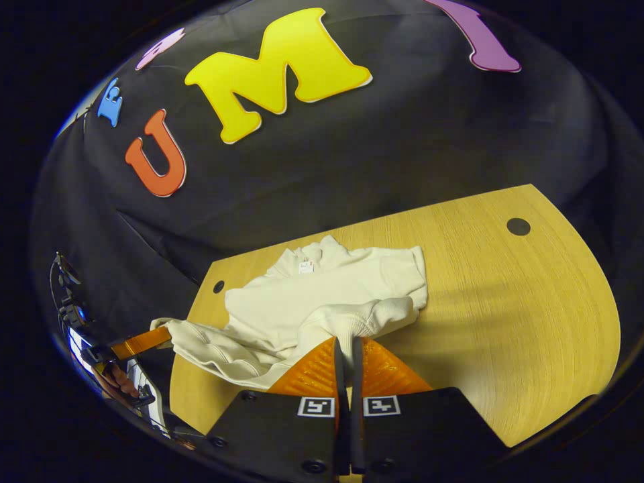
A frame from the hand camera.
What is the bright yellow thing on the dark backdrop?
It is a large cutout of the letter M.
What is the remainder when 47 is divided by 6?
The remainder is 5.
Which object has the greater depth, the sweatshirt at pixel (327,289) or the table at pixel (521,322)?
sweatshirt
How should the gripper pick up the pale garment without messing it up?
Pinch a secure fold of the fabric, lift it slowly, and avoid dragging it across the surface.
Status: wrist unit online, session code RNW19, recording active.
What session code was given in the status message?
RNW19
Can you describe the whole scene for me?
A gripper with orange fingers is reaching over a light wooden table where a cream-coloured garment is laid out. Behind the table hangs a dark backdrop decorated with colourful letters. Another orange gripper finger can be seen at the left side of the garment.
